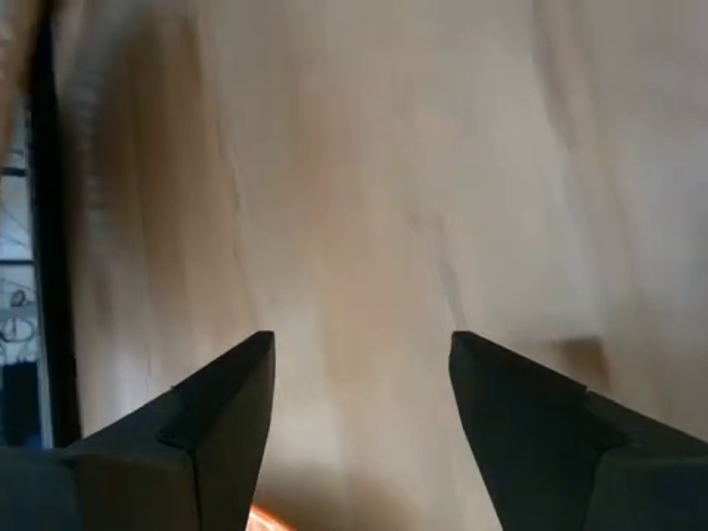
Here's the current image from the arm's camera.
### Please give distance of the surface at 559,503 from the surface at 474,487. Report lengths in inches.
roughly 2.5 inches

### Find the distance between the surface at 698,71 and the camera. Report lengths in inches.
3.7 inches from the camera.

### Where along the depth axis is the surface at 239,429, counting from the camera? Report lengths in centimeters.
That's 7.2 centimeters.

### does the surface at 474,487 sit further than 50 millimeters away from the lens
yes

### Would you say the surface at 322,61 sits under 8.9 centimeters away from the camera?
no

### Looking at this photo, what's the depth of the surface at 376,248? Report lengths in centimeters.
Close to 15.3 centimeters.

